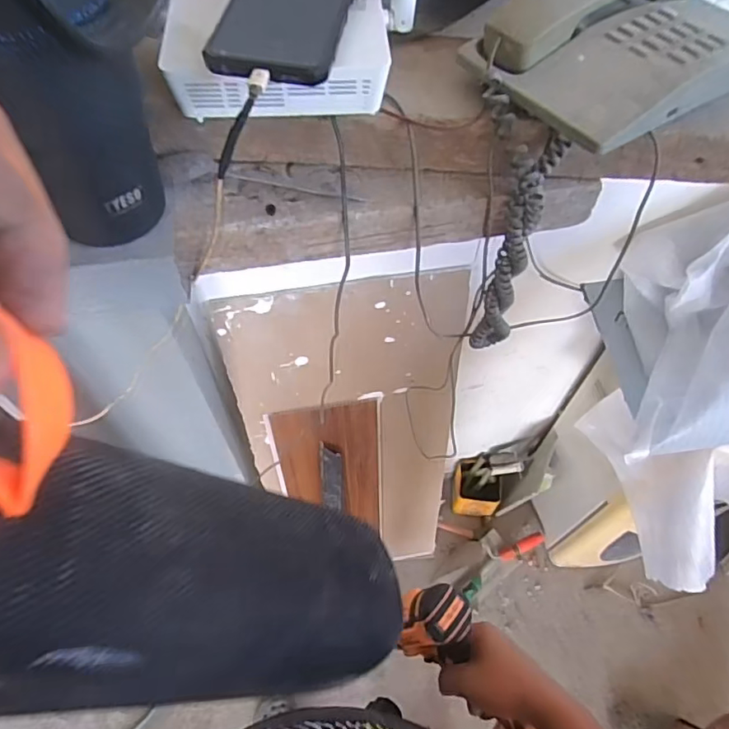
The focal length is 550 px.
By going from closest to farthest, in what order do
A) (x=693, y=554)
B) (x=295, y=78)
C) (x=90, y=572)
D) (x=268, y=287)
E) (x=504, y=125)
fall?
1. (x=90, y=572)
2. (x=295, y=78)
3. (x=504, y=125)
4. (x=268, y=287)
5. (x=693, y=554)

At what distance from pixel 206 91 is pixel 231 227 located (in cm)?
9.1

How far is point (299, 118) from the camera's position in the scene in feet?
1.360

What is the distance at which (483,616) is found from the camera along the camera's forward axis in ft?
4.524

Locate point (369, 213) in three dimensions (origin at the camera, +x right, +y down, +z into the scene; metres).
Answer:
(0.004, -0.117, 0.433)

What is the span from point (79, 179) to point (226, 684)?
299 millimetres

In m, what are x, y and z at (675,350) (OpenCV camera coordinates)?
(0.463, -0.020, 0.813)

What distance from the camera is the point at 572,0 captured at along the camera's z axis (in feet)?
1.331

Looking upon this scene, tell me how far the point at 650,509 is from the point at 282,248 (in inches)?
32.72

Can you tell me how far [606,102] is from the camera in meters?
0.376

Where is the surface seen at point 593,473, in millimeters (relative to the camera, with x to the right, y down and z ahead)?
(525, 251, 1238)

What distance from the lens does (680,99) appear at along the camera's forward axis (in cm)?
38.5

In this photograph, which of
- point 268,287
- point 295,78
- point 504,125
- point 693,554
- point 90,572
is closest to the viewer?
point 90,572

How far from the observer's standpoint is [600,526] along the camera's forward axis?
4.239 feet

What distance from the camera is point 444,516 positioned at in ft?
4.978

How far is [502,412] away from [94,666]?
1303mm

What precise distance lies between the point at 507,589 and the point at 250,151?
130.8 centimetres

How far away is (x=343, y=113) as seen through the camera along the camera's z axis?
407mm

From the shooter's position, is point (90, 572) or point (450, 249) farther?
point (450, 249)

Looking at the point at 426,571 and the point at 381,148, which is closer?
the point at 381,148

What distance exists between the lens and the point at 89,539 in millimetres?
148

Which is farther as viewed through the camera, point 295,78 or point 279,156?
point 279,156

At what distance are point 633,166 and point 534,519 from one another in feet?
3.995
